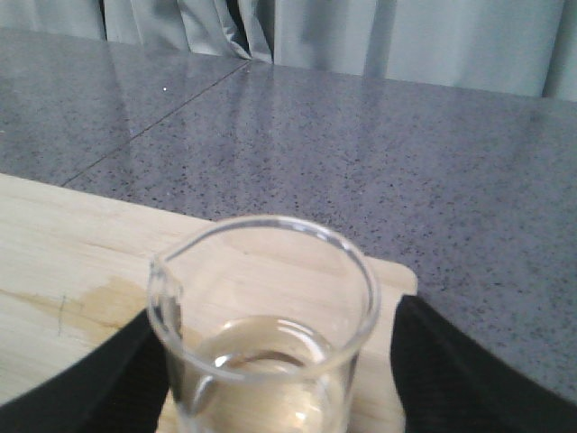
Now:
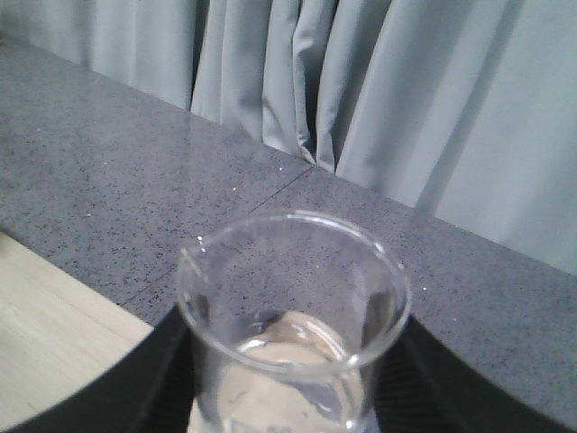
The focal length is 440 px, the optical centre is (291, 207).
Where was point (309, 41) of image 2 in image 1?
out of view
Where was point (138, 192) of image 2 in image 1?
[56, 106]
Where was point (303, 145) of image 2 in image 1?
[232, 40]
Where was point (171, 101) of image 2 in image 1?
[84, 35]
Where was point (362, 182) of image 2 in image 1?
[304, 64]
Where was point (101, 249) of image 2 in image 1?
[20, 154]
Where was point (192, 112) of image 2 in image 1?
[109, 40]
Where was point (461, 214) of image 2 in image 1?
[410, 70]
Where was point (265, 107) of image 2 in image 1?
[184, 13]
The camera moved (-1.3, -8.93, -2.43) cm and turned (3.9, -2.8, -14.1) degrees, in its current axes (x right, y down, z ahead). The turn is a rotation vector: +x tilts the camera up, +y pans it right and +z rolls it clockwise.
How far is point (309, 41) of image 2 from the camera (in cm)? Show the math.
Match in image 1: out of view, so can't triangulate
Estimated depth ≈ 48.7 cm
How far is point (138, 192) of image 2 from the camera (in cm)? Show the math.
Match in image 1: (56, 106)
Lens distortion: small
Without the rotation = (56, 106) rotated by (-3.9, 2.8, 14.1) degrees = (113, 90)
Shift in y = 90 - 192 = -102 px
Pixels from centre = 90 - 207 = -117 px
Depth = (focal length · move down - pixels from centre · move ahead) / shift = (440 · (-8.93) - (-117) · (-2.43)) / (-102) = (-3929.2 - 284.31) / (-102) = -4213.51 / (-102) = 41.3 cm
